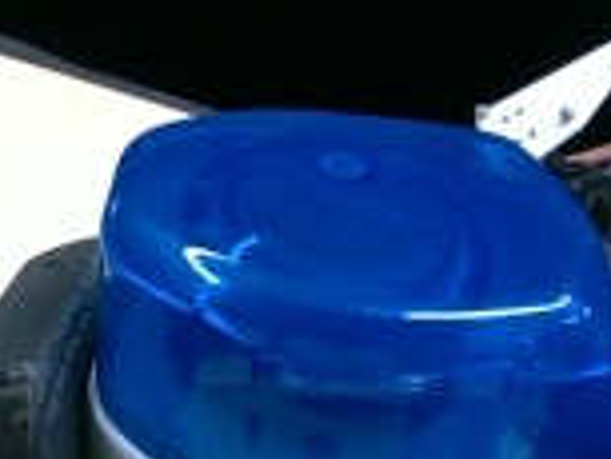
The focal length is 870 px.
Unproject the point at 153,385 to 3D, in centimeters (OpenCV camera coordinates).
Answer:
(-1.3, 1.4, 7.5)

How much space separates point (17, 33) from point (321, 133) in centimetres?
176.9

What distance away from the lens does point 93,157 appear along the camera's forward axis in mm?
533

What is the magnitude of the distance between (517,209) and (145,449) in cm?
4.3

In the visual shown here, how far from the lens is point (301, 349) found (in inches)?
2.78

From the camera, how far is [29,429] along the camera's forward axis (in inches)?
2.74

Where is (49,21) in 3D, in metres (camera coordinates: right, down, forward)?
(-0.502, -0.407, 1.684)

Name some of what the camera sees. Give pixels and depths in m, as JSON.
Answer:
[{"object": "blue cap", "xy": [361, 321], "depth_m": 0.071}]

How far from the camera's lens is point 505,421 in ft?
0.241

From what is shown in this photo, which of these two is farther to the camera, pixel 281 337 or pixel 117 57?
pixel 117 57

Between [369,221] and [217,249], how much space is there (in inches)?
0.61

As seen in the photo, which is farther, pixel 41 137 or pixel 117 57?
pixel 117 57

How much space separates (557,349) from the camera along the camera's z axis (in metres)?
0.075

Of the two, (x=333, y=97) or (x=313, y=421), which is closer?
(x=313, y=421)

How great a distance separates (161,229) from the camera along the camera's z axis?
0.256 ft

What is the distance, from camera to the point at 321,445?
71mm

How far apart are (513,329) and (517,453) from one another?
11mm

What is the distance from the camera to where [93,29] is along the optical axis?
65.50 inches
